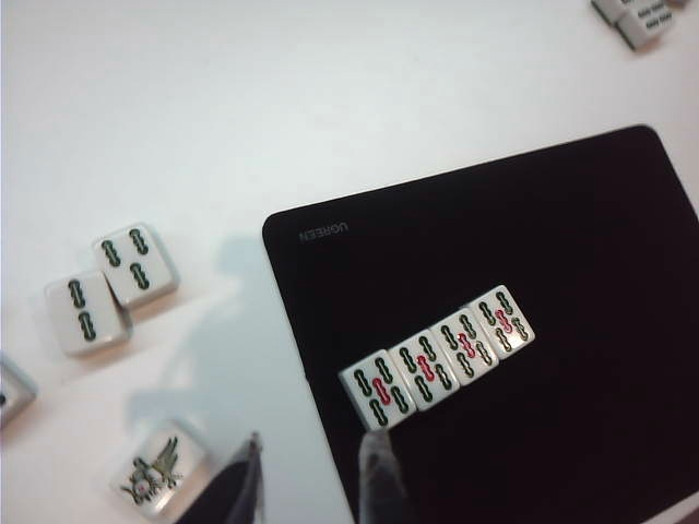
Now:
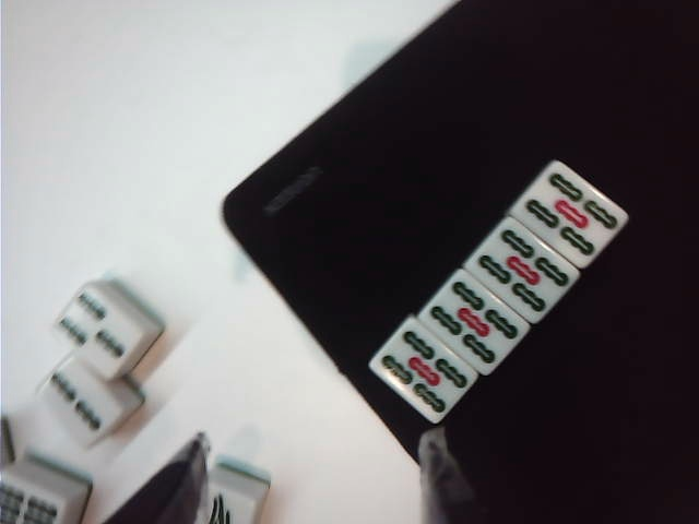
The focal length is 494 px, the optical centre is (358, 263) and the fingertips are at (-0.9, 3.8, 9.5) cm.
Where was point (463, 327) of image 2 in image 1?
[417, 369]
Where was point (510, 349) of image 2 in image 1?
[443, 397]
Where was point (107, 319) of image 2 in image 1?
[146, 256]
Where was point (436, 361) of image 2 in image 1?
[392, 387]
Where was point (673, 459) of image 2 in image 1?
out of view
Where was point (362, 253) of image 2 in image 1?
[357, 295]
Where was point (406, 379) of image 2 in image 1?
[367, 392]
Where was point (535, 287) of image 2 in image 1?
[471, 360]
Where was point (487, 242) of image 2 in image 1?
[449, 318]
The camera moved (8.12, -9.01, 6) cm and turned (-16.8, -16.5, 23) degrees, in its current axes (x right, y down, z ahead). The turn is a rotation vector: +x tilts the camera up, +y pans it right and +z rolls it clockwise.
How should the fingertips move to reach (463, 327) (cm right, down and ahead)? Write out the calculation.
Match in image 1: (417, 369)
Lens distortion: small
With the camera's turn undone = (417, 369) rotated by (16.8, 16.5, -23) degrees = (577, 164)
Parallax in y = 164 - 327 = -163 px
Pixels from centre = 164 - 263 = -99 px
Depth = (focal length * move down - pixels from centre * move ahead) / parallax = (494 * (-9.01) - (-99) * 6) / (-163) = (-4450.94 - (-594)) / (-163) = -3856.94 / (-163) = 23.7 cm
Right of the camera = (x - centre x) * depth / focal length = (463 - 358) * 23.7 / 494 = 5.0 cm
Down from the camera = (y - centre y) * depth / focal length = (327 - 263) * 23.7 / 494 = 3.1 cm
Offset = (right, down, depth) - fingertips = (5.0, 3.1, 23.7) - (-0.9, 3.8, 9.5) = (5.9, -0.7, 14.2) cm
Between the fingers? no
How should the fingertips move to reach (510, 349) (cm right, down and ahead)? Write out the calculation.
Match in image 1: (443, 397)
Lens distortion: small
With the camera's turn undone = (443, 397) rotated by (16.8, 16.5, -23) degrees = (616, 181)
Parallax in y = 181 - 349 = -168 px
Pixels from centre = 181 - 263 = -82 px
Depth = (focal length * move down - pixels from centre * move ahead) / parallax = (494 * (-9.01) - (-82) * 6) / (-168) = (-4450.94 - (-492)) / (-168) = -3958.94 / (-168) = 23.6 cm
Right of the camera = (x - centre x) * depth / focal length = (510 - 358) * 23.6 / 494 = 7.3 cm
Down from the camera = (y - centre y) * depth / focal length = (349 - 263) * 23.6 / 494 = 4.1 cm
Offset = (right, down, depth) - fingertips = (7.3, 4.1, 23.6) - (-0.9, 3.8, 9.5) = (8.2, 0.3, 14.1) cm
Between the fingers? no
